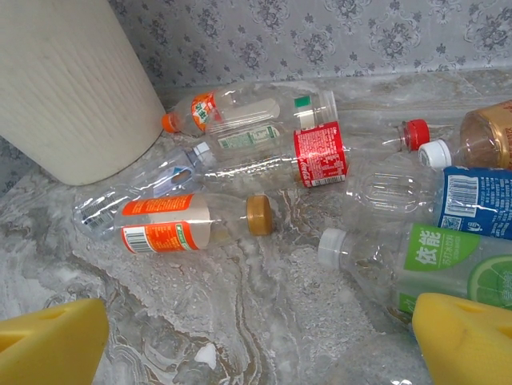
tool tip to the orange-label bottle seen at <172, 226>, distance please
(Unit: cm) Round it. Write numbers in words.
=> twenty-two centimetres
Looking at the image, is the orange-capped bottle seen at <208, 112> situated on the gripper's left or right?
=> left
how far forward must the claw go to be level with the blue-label bottle seen at <476, 201>
(Unit: cm) Round it. Write numbers in words.
=> twelve centimetres
The blue-label bottle seen at <476, 201> on the left side of the tool? Write 1 for yes and 0 for no.
=> 0
fingertips to the red-label bottle seen at <320, 153> under 10 centimetres? Write 1 for yes and 0 for no.
=> 0
Under 8 centimetres from my fingertips to the green-label bottle seen at <424, 265>? Write 1 for yes and 0 for no.
=> 0
